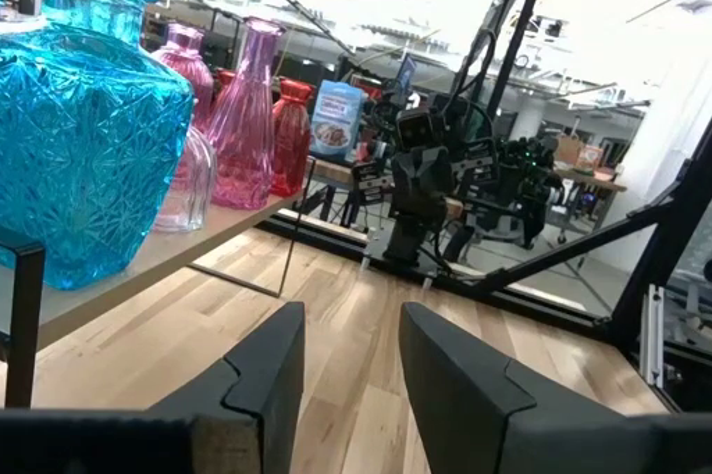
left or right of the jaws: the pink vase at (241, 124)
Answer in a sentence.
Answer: The answer is left.
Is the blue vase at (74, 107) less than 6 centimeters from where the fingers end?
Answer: No.
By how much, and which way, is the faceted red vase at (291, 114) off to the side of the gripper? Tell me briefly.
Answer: About 3.6 centimeters to the left, I think.
